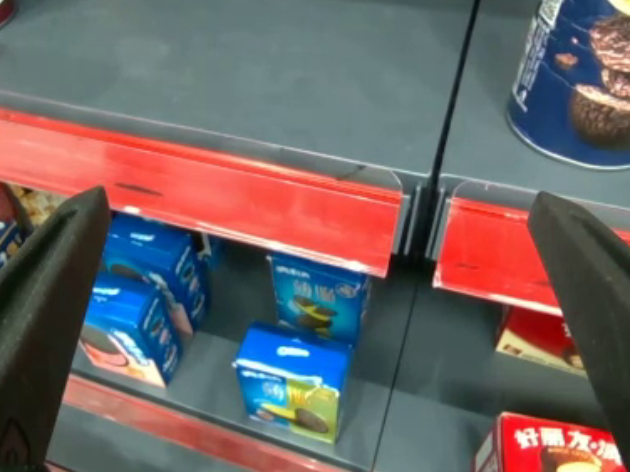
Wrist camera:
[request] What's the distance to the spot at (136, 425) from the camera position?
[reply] About 61cm
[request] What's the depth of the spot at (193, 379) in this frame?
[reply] About 59cm
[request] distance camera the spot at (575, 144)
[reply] About 23cm
